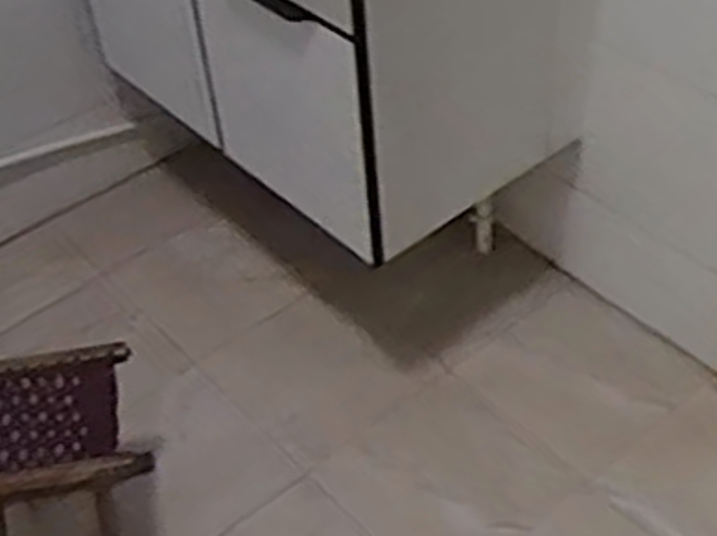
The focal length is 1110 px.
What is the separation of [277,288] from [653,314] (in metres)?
0.584

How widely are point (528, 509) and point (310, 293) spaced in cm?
49.1

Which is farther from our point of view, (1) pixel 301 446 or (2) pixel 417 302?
(2) pixel 417 302

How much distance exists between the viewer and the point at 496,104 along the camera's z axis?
143.3 centimetres

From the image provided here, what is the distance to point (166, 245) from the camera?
184.3 centimetres

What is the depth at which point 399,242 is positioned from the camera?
1.488 meters

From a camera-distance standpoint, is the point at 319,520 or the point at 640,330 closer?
the point at 319,520

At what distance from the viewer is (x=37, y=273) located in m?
1.815

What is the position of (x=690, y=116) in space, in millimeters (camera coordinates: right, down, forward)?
(461, -210, 1534)

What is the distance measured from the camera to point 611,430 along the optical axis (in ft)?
5.222

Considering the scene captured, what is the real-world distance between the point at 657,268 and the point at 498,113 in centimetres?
38.5

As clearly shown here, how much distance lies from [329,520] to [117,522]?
27.7 centimetres

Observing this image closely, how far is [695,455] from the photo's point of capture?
1.545 metres

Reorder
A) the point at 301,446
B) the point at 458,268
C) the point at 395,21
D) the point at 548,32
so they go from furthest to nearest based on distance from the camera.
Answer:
1. the point at 458,268
2. the point at 301,446
3. the point at 548,32
4. the point at 395,21

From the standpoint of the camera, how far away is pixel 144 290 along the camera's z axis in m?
1.793

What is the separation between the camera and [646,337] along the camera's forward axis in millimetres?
1665

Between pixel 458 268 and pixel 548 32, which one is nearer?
pixel 548 32

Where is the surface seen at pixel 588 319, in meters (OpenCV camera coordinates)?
(0.349, 0.078, 1.689)

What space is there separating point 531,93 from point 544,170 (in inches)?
6.84

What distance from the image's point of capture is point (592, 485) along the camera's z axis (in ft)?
5.036

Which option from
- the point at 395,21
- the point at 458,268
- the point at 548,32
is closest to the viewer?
the point at 395,21

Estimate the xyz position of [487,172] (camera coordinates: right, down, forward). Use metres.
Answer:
(0.174, -0.129, 1.492)

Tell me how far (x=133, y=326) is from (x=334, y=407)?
351 millimetres
